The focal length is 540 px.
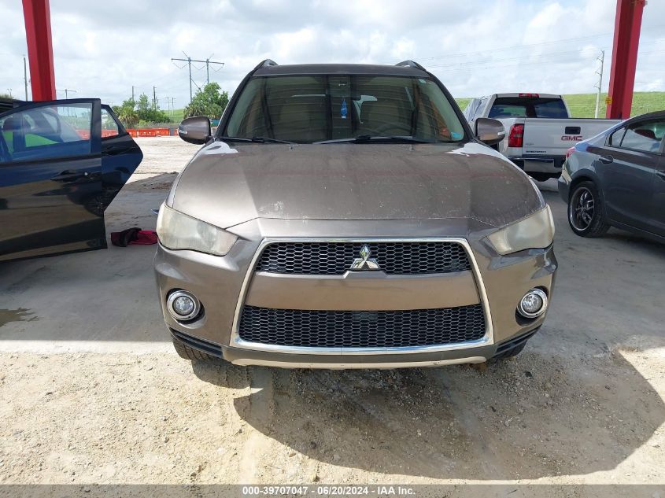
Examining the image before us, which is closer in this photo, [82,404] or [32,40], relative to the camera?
[82,404]

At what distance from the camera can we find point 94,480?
7.47 ft

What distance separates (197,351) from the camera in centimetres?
272

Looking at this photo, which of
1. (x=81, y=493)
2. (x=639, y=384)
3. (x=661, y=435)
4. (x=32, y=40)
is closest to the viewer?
(x=81, y=493)

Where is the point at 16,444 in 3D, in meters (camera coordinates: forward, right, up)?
(2.52, -1.47, -0.91)

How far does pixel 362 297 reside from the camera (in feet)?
7.31

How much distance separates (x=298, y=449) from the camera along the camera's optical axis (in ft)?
8.14

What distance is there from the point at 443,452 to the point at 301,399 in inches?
31.9

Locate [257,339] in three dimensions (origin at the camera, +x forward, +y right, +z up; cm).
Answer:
(233, -32, -39)

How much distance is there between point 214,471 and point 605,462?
1716mm

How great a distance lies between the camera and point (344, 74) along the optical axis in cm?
389

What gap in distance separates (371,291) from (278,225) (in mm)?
469

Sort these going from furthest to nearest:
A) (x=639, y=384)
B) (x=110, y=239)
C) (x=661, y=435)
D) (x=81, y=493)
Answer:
(x=110, y=239), (x=639, y=384), (x=661, y=435), (x=81, y=493)

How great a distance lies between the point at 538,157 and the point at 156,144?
2510 cm

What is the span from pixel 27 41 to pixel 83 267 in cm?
742

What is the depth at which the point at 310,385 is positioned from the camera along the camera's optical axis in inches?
119

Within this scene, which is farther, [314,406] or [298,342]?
[314,406]

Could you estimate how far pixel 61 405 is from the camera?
9.27 ft

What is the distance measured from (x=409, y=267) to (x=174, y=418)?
142 cm

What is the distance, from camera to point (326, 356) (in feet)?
7.52

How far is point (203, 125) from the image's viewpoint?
150 inches

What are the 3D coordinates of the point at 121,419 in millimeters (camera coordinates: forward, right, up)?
(2695, -1049, -849)

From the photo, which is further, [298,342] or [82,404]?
[82,404]
